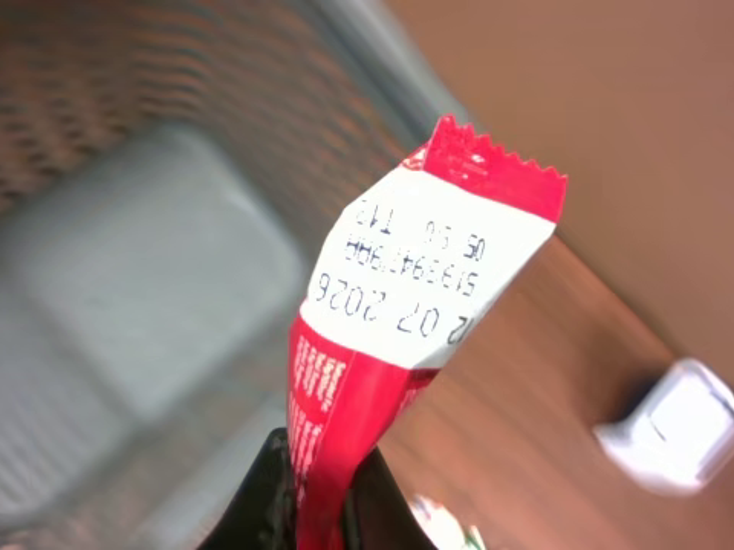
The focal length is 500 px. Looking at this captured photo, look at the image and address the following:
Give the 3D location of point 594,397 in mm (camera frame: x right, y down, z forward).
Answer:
(273, 149, 625)

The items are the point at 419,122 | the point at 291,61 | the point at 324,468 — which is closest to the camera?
the point at 324,468

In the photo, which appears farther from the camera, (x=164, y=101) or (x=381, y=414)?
(x=164, y=101)

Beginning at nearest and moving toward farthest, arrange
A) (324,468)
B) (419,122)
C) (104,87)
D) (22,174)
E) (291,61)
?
(324,468), (22,174), (104,87), (291,61), (419,122)

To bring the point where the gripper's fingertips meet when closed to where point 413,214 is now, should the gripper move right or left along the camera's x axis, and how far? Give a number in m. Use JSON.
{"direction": "right", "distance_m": 0.017}

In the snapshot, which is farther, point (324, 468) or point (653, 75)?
point (653, 75)

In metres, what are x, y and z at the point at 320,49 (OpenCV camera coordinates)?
(-0.056, -0.267, 0.584)

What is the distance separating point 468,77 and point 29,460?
57.6 centimetres

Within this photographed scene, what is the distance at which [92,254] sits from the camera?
1.477 feet

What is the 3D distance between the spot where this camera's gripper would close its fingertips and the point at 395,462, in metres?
0.457

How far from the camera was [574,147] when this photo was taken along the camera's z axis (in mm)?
544

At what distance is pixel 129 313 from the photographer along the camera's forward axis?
45.3 centimetres

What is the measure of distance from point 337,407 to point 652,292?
657 mm

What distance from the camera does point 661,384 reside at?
0.590 m

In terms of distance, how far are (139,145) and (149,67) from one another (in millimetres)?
87

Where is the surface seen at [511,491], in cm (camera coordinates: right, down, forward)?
(15.8, 23.9, 56.2)

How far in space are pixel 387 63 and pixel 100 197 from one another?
0.358 metres

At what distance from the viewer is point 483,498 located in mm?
548

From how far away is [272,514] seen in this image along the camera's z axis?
0.207 ft

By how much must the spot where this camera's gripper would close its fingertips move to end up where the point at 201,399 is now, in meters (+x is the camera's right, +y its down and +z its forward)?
(-0.150, 0.086, 0.368)

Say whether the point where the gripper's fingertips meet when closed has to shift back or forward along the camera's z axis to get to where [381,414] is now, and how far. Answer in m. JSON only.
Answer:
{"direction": "back", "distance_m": 0.020}

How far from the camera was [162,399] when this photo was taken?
0.450 meters

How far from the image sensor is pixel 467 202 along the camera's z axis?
7.8 centimetres

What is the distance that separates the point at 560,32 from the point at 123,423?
533mm

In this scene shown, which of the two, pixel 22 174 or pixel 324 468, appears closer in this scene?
pixel 324 468

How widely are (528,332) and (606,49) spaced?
0.310m

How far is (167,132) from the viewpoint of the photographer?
0.499m
